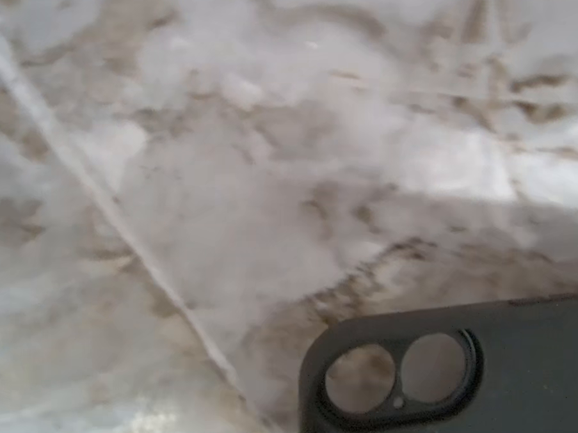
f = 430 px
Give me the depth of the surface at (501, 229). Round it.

~0.12 m.

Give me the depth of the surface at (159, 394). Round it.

~0.12 m.

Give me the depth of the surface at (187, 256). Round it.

~0.12 m.

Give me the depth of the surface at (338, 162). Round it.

~0.12 m.

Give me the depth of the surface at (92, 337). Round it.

~0.12 m.

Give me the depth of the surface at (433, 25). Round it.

~0.12 m.

